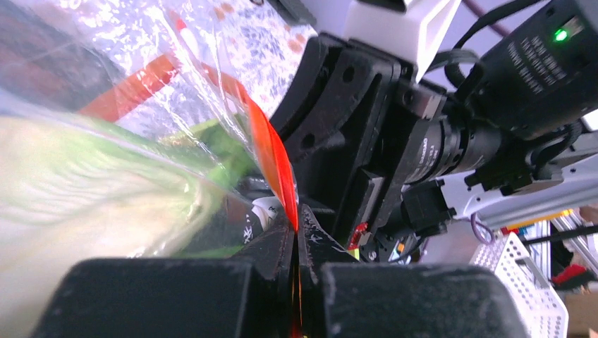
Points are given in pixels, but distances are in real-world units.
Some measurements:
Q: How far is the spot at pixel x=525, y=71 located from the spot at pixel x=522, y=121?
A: 2.6 cm
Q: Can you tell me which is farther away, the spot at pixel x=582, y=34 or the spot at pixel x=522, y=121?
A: the spot at pixel x=522, y=121
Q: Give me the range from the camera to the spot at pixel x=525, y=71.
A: 14.5 cm
